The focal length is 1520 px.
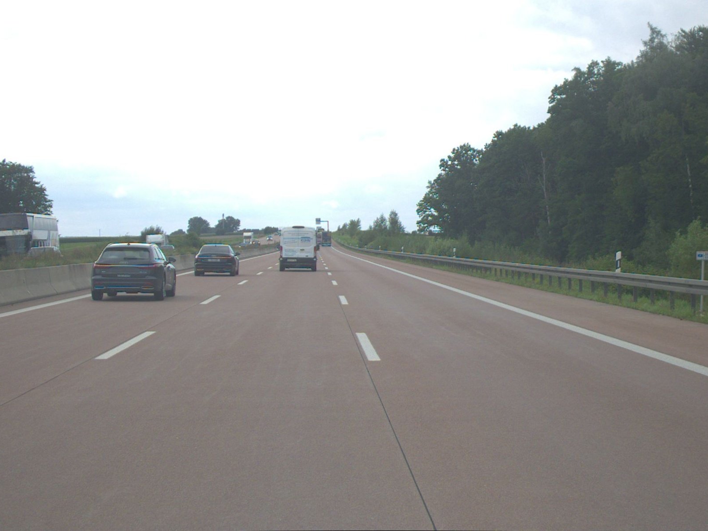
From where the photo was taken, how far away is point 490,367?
1865 cm

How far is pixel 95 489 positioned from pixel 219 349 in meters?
11.9

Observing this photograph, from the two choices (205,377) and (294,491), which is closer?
(294,491)

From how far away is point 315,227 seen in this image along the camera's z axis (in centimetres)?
7993

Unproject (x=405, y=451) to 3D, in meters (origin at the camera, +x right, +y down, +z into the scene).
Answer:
(0.37, 1.35, 11.08)

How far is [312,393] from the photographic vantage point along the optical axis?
15.3 m

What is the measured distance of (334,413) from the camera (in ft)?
44.5

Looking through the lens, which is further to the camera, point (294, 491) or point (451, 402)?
point (451, 402)

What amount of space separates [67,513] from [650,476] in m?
3.83

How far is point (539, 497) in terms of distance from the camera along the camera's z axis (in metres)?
9.15

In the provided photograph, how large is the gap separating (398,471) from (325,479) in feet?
2.06

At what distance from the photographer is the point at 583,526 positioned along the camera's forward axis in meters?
8.22

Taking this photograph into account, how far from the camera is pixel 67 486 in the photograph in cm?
950

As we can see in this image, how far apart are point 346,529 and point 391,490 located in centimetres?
127

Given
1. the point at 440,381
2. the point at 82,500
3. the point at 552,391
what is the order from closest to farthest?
the point at 82,500, the point at 552,391, the point at 440,381

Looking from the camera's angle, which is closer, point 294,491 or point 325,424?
point 294,491

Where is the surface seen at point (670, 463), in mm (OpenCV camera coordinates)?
(2218, 1376, 10612)

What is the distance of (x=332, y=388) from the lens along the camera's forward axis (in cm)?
1593

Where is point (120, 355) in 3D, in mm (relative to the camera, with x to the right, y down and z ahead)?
(-3118, 1183, 20236)

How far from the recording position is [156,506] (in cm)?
880

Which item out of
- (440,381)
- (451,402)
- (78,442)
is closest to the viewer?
(78,442)

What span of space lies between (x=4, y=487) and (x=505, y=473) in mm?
3228

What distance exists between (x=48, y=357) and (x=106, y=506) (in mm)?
11241
